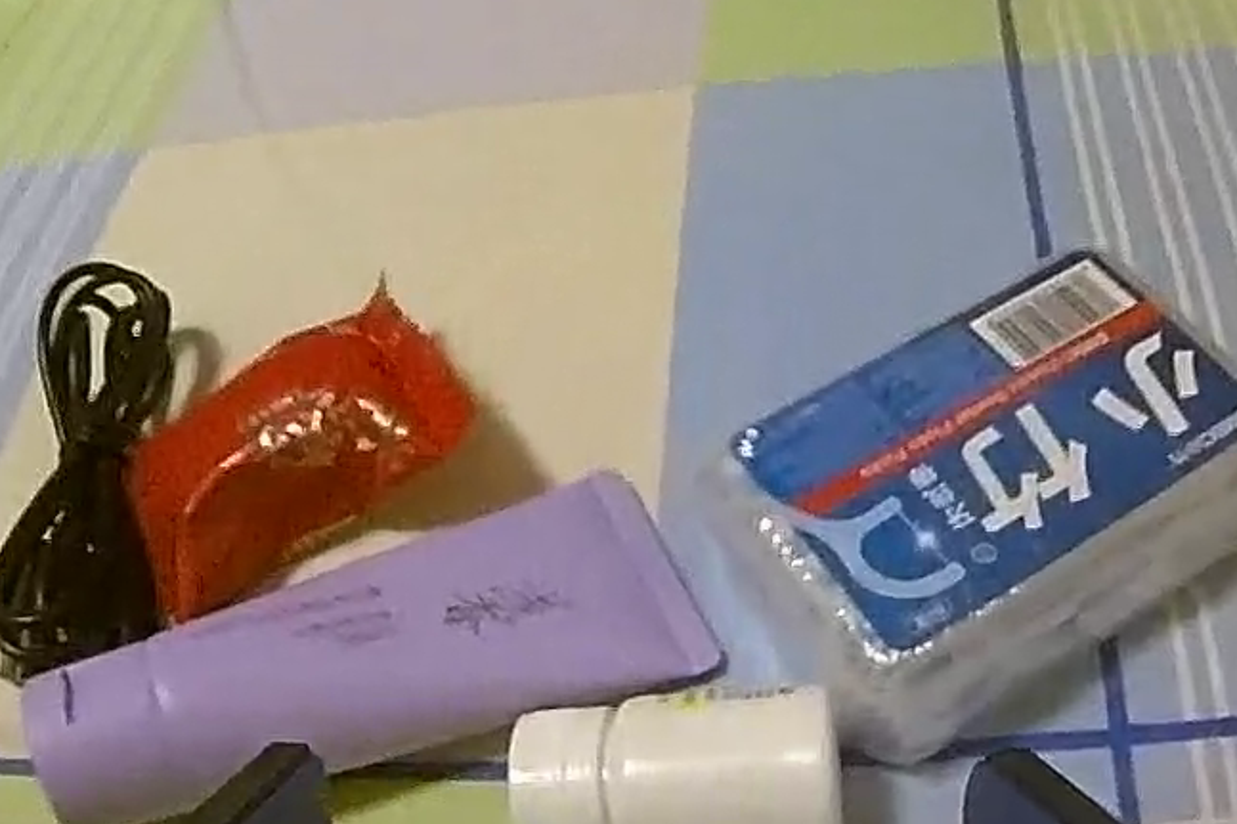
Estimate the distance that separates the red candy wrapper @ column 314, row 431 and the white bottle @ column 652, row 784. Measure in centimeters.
9.1 cm
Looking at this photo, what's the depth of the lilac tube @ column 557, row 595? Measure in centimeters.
23.6 cm
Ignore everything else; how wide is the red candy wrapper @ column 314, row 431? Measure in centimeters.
3.5 cm
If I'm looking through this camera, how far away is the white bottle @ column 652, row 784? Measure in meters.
0.202 m
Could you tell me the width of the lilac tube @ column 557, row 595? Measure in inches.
1.3 in
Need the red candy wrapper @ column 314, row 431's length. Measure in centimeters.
6.6 cm
